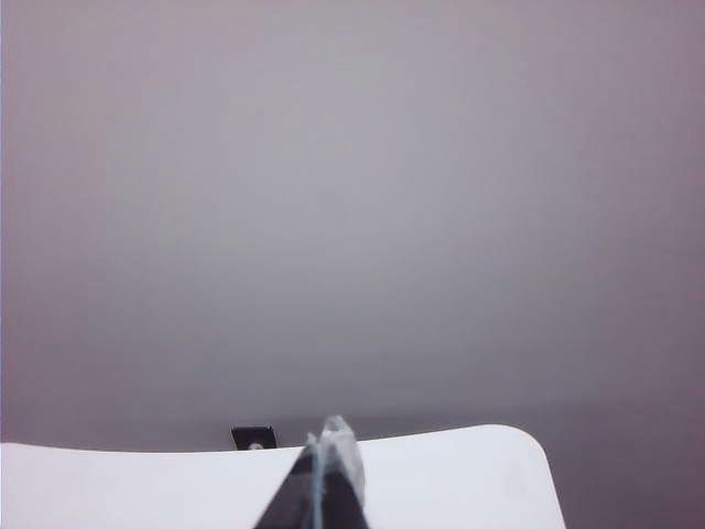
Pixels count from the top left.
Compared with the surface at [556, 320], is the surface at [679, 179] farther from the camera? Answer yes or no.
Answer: No.
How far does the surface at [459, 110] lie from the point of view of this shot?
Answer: The camera is separated from the surface at [459, 110] by 69.8 cm.
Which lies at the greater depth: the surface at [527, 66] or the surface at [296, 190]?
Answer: Checking the surface at [527, 66] against the surface at [296, 190], the farther from the camera turns out to be the surface at [296, 190].
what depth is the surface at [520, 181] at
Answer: The camera is separated from the surface at [520, 181] by 73.1 cm.
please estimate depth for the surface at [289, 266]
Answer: The surface at [289, 266] sits 84.8 cm from the camera.
